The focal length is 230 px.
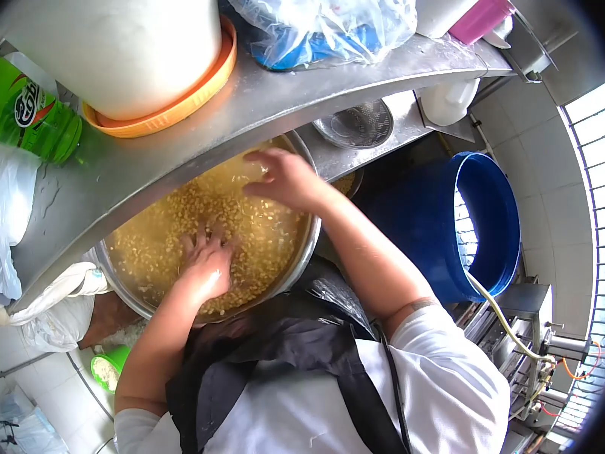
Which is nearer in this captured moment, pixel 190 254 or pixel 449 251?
pixel 190 254

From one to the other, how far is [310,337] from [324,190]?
20.2 cm

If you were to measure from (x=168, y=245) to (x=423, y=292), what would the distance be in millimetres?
477

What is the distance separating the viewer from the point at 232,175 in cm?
45.1

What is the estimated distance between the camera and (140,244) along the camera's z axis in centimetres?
41.1

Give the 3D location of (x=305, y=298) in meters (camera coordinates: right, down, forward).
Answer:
(0.007, 0.140, 0.446)

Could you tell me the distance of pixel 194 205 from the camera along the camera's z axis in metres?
0.432

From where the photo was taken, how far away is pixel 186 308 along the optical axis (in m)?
0.328

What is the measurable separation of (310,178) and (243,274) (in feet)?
0.747

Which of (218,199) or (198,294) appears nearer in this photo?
(198,294)

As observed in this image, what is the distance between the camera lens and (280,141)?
47.0 cm

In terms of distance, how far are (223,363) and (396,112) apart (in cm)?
86.6

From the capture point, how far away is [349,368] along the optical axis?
18.8 centimetres

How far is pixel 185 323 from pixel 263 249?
209 millimetres

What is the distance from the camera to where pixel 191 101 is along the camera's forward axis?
0.127 meters

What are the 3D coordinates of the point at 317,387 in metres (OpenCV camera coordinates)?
(0.017, 0.148, 0.179)

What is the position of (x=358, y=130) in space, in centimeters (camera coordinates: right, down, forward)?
(17.6, -29.8, 66.3)

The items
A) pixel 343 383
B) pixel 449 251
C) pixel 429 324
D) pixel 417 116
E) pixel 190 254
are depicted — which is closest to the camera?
pixel 343 383

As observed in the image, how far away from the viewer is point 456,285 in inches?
22.80

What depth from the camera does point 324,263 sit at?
63.7cm

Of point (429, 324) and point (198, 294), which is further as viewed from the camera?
point (198, 294)

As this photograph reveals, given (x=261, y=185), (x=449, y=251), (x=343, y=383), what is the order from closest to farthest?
(x=343, y=383), (x=261, y=185), (x=449, y=251)

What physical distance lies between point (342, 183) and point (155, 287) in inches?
39.51
